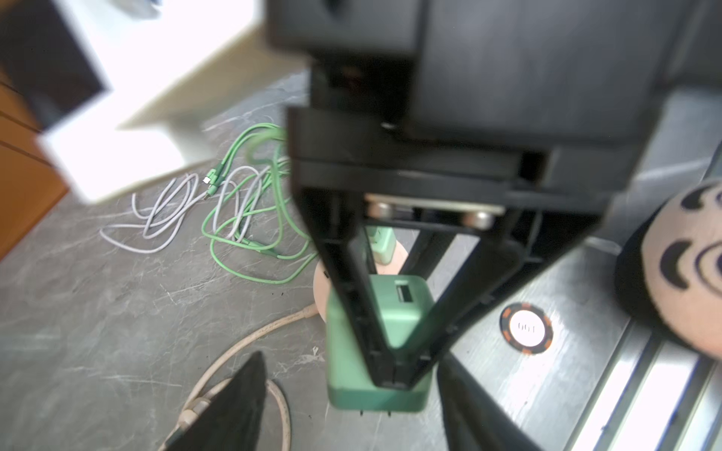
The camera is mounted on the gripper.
Need the farther of the point at (168,162) and the point at (355,417) from the camera.
the point at (355,417)
Quick one: depth of the point at (217,180) in centimeters?
approximately 36.4 cm
Estimate the distance between the camera and the point at (644,323). Measure in centimeters.
approximately 19.5 cm
Give me the range from the camera to the point at (511,289). Measure in centimeters.
approximately 6.3 cm
